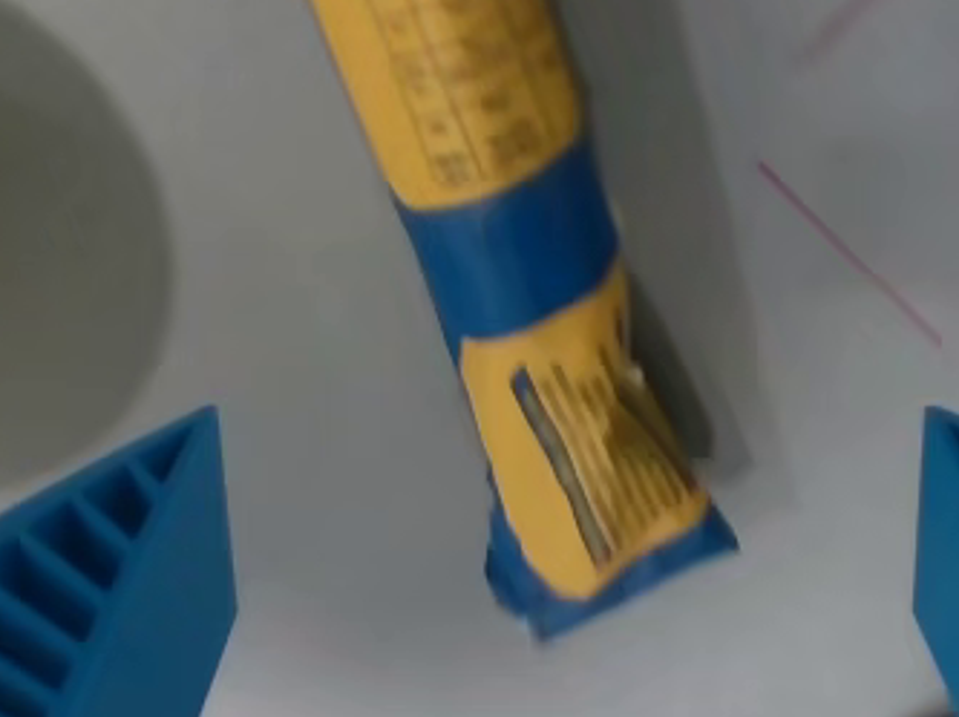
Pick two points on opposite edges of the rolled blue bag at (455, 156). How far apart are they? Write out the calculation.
Physical size ≈ 3.1 cm
Edges: (385, 180), (585, 114)
Size in pixels = sqrt((585 - 385)^2 + (180 - 114)^2) = 211 px
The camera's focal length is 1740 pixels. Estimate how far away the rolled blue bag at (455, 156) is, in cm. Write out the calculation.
Distance from the camera = focal length * physical size / size in pixels = 1740 * 3.1 / 211 = 25.6 cm
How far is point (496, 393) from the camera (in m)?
0.267
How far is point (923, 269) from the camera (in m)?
0.291
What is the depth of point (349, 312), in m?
0.296
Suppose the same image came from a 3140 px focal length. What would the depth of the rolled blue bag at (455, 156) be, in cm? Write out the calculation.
Distance from the camera = focal length * physical size / size in pixels = 3140 * 3.1 / 211 = 46.1 cm
